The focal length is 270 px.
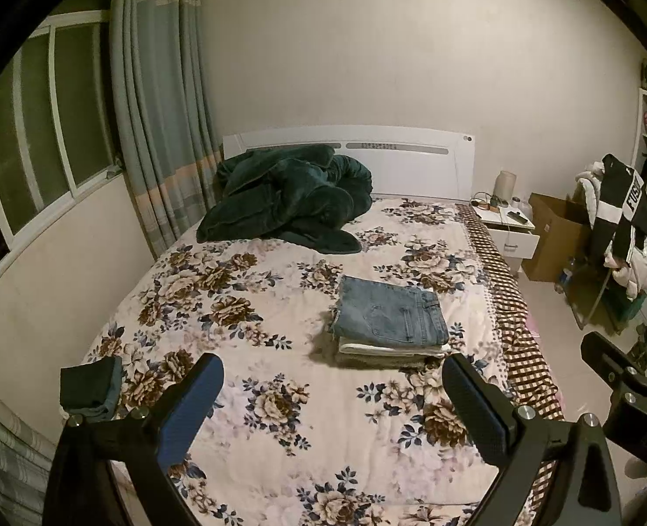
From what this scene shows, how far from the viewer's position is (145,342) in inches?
31.52

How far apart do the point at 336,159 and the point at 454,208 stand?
32.03 inches

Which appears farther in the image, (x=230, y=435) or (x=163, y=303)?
(x=163, y=303)

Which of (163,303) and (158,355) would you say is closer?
(158,355)

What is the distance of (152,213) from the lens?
1.322 m

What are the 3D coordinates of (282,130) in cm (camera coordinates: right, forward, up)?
(-29.1, 170.8, 93.1)

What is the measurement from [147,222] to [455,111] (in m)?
2.049

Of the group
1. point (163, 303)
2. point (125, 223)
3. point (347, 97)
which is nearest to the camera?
point (163, 303)

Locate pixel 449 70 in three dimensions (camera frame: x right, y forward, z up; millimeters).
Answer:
(801, 1275, 1275)

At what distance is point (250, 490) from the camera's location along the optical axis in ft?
1.473

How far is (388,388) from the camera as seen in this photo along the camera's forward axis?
658mm

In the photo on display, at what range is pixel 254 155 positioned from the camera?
1678mm

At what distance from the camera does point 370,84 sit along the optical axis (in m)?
1.448

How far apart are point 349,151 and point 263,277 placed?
110.9 cm

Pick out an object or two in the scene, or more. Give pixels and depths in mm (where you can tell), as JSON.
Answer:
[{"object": "dark green blanket", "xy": [285, 198], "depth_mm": 1209}, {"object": "folded dark garment", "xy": [93, 386]}, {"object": "cardboard box", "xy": [552, 237], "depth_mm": 1385}, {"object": "floral bed cover", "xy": [250, 294], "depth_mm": 994}, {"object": "nightstand", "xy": [508, 228], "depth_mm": 1446}, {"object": "white headboard", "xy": [408, 158], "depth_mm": 1640}]

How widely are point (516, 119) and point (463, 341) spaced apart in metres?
1.680

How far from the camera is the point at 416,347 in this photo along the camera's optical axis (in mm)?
645

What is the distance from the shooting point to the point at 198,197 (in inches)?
69.23
